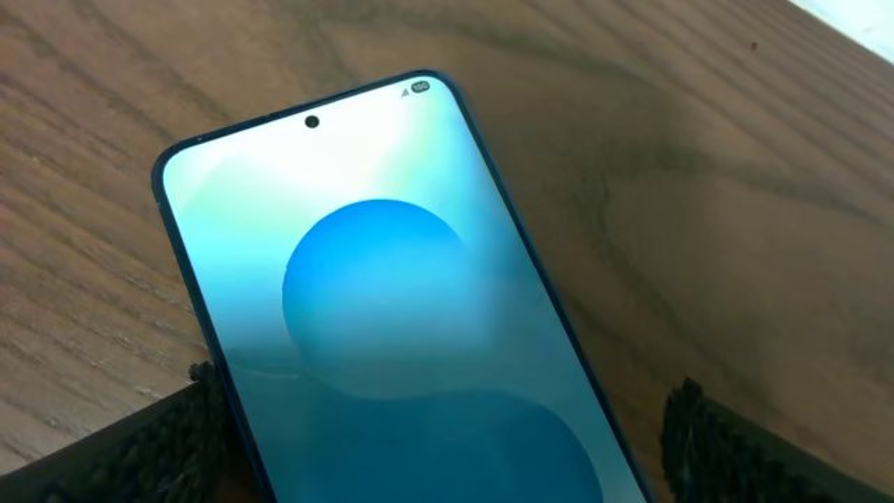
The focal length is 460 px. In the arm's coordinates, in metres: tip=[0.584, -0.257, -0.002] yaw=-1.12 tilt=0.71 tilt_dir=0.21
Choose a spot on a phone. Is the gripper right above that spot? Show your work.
Phone: pixel (377, 292)
Spot straight below the gripper: (445, 412)
Error right in the image ~ -0.015 m
Error up in the image ~ 0.024 m
Image right, in the arm's axes = (cos(yaw), sin(yaw)) = (cos(-1.12), sin(-1.12)) = (0.436, -0.900)
Image up, in the arm's axes = (-sin(yaw), cos(yaw)) = (0.900, 0.436)
Move = error right * image right + error up * image up = -0.015 * (0.436, -0.900) + 0.024 * (0.900, 0.436) = (0.015, 0.024) m
Goal = tip + move = (0.584, -0.257) + (0.015, 0.024) = (0.599, -0.233) m
Distance to move = sqrt(0.015**2 + 0.024**2) = 0.028 m
Lined up (within 0.02 m)? 0.028 >= 0.02, so no
